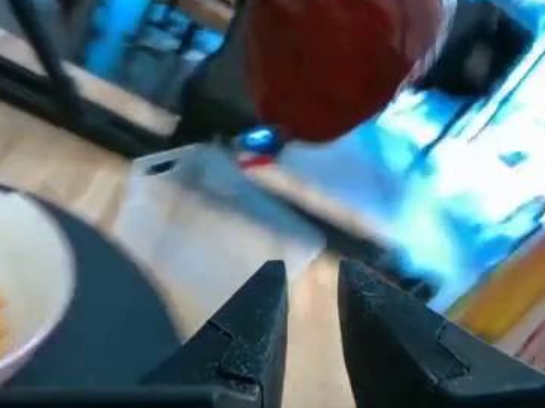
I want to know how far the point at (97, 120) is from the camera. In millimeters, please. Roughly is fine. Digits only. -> 632
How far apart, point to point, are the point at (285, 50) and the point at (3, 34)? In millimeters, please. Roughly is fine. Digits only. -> 704
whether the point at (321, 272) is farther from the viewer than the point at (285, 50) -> Yes.
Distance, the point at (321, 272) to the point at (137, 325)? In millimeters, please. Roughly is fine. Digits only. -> 301
